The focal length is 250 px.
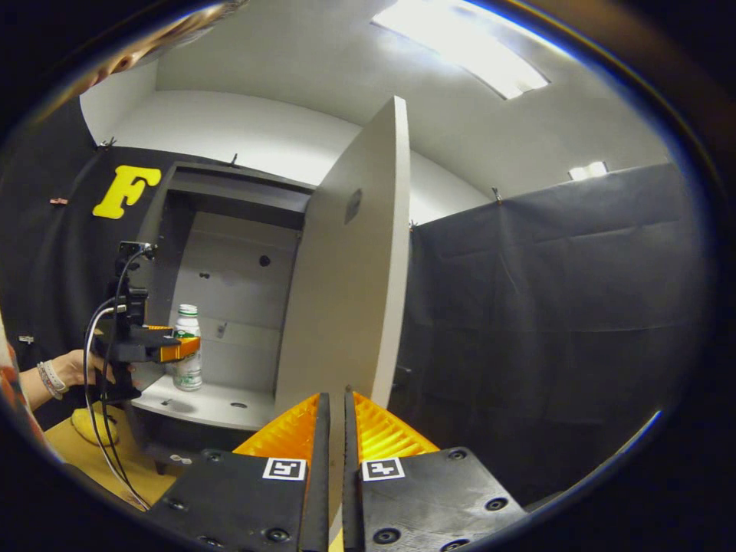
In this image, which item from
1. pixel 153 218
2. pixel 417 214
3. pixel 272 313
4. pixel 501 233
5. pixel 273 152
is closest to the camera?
pixel 153 218

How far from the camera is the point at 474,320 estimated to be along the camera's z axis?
0.86 metres

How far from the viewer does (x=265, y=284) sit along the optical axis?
2.323 feet

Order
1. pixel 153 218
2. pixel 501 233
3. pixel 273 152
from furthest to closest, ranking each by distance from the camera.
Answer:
pixel 273 152, pixel 501 233, pixel 153 218

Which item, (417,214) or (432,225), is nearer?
(432,225)

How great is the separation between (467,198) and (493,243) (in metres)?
1.34

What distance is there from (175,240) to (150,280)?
169 millimetres

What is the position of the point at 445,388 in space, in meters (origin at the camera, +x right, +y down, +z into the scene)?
(0.313, 0.487, 0.834)

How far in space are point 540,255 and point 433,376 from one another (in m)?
0.67

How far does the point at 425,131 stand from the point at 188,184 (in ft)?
6.01

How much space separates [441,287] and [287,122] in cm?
153.0

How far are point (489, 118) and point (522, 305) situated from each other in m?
1.56

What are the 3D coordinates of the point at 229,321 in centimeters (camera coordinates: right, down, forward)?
(-40.5, 15.3, 63.1)

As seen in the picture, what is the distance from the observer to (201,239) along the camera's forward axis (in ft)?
2.09

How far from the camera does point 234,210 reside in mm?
581

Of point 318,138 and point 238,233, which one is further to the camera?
point 318,138

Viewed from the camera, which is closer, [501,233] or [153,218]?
[153,218]

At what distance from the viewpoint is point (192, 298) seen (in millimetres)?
592

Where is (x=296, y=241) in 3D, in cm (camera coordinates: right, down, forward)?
(-23.6, -13.3, 78.2)

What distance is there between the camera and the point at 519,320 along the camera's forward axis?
28.11 inches

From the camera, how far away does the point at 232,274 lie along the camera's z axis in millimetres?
668

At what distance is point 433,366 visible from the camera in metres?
0.92

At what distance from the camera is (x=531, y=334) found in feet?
2.16
